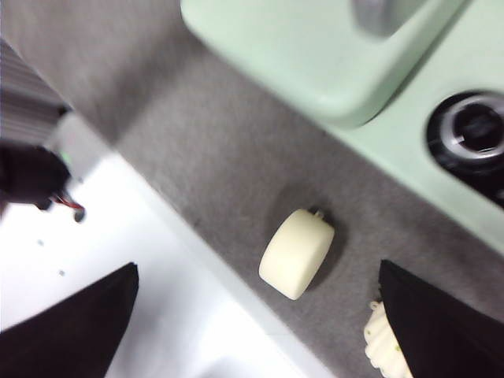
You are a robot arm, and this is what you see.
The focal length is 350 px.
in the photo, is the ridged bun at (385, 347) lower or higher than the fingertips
lower
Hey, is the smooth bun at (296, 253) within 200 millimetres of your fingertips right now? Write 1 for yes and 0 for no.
1
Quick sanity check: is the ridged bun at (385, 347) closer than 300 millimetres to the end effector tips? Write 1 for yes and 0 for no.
1
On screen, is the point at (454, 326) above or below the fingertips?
below
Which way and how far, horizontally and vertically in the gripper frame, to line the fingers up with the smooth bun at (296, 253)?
26 millimetres right, 59 millimetres down
